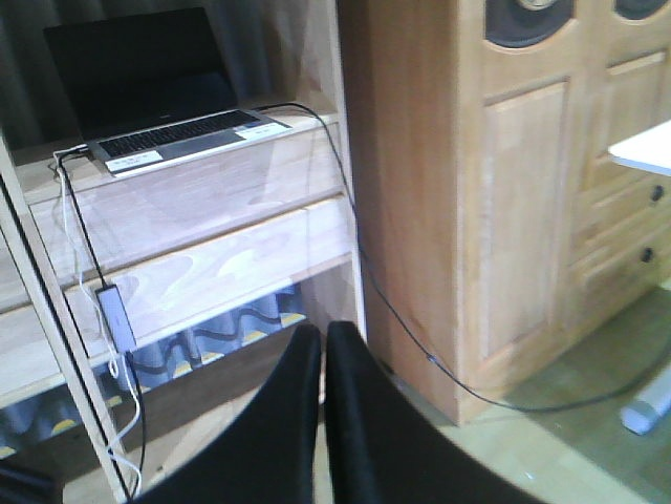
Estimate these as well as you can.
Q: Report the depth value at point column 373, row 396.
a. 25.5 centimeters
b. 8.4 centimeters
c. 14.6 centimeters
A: b
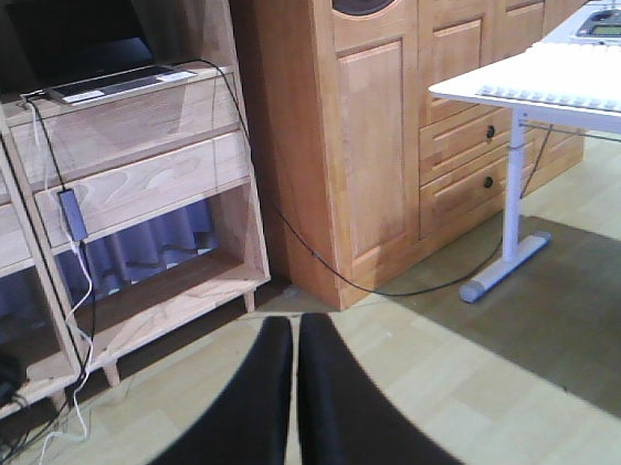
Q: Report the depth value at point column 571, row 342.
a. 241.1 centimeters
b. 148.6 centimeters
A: b
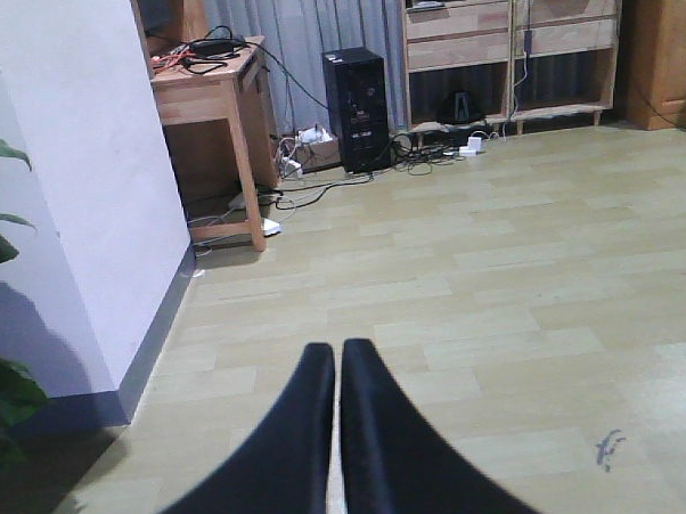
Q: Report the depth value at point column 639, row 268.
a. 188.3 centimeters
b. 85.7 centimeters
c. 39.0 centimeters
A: a
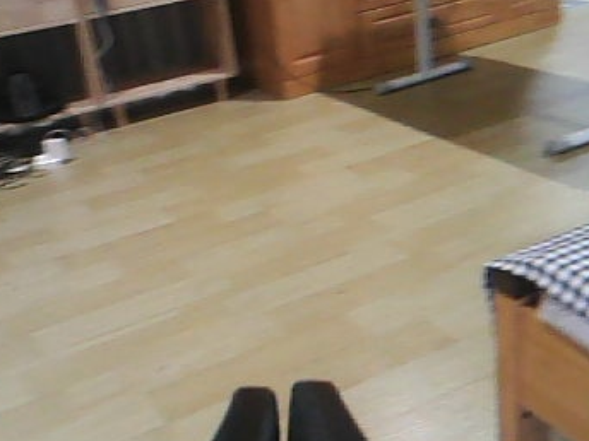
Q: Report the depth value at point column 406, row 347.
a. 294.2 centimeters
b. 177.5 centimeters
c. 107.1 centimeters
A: b
